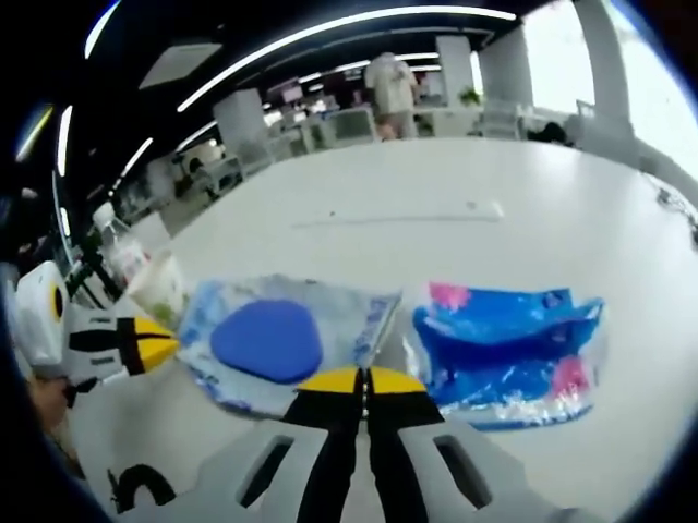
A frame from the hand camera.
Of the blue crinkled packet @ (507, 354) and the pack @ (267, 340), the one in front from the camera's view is the blue crinkled packet.
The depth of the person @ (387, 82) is 173.0 centimeters.
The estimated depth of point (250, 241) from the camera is 33.9 centimeters.
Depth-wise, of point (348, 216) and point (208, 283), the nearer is point (208, 283).
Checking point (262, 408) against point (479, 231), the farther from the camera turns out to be point (479, 231).
